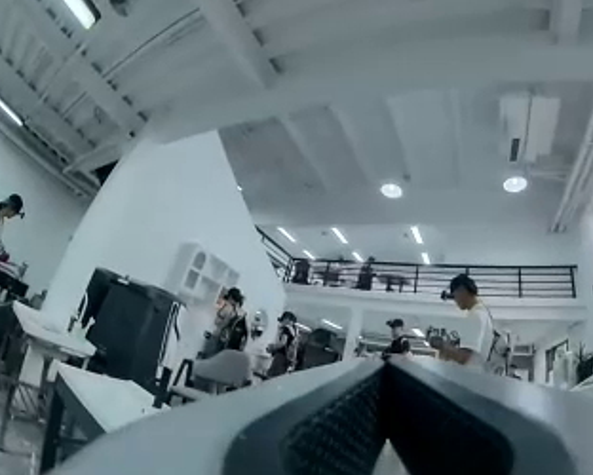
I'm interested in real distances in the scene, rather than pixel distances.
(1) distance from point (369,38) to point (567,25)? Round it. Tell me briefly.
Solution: Approximately 4 feet.
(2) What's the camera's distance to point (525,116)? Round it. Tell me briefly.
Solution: Around 12 feet.
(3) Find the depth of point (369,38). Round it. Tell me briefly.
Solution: 5 feet, roughly.
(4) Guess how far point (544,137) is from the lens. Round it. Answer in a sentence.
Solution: It's 12 feet away.
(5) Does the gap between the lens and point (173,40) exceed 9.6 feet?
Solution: nope
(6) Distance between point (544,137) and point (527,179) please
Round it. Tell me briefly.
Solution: 4 feet or so.
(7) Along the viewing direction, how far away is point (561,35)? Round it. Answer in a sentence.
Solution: It's about 3 feet away.
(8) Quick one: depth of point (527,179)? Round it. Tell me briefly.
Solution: Somewhere near 16 feet.
